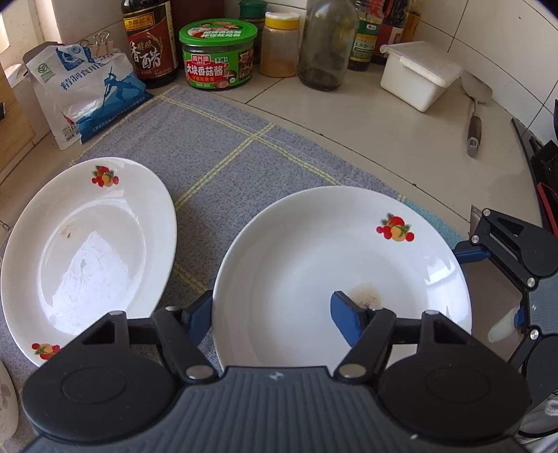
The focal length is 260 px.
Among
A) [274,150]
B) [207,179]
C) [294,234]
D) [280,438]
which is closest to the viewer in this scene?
[280,438]

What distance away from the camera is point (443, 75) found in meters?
0.258

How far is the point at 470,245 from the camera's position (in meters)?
0.165

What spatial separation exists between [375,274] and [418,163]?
16.6 cm

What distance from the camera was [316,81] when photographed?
305mm

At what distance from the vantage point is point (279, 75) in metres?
0.324

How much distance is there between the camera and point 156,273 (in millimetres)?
155

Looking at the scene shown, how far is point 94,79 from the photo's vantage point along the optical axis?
0.713ft

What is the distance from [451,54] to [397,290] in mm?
717

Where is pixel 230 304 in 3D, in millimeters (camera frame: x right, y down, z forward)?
(-26, 40, 144)

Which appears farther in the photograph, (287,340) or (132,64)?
(132,64)

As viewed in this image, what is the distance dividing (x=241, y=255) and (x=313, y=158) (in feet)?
0.444

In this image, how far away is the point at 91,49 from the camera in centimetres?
20.2

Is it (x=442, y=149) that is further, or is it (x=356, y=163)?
(x=442, y=149)

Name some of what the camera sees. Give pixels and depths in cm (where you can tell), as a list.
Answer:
- glass bottle (326, 42)
- large white plate (314, 258): 17.9 cm
- grey-green cloth (216, 153): 24.0 cm
- white box (419, 73): 26.9 cm
- salt bag (84, 94): 21.5 cm
- spatula (474, 108): 35.0 cm

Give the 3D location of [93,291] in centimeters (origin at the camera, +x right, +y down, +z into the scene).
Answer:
(-14.1, 4.4, 16.1)

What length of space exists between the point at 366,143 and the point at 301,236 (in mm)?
161

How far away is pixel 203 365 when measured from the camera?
60mm
